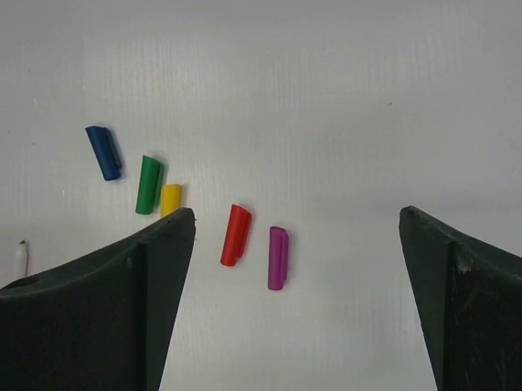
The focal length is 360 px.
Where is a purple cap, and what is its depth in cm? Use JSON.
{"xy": [279, 236], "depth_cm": 23.9}
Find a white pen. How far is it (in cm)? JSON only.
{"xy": [21, 258], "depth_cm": 27.1}
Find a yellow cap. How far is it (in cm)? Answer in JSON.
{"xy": [171, 190], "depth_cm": 25.0}
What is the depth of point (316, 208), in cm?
24.5
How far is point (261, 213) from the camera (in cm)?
25.0
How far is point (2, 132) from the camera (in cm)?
27.8
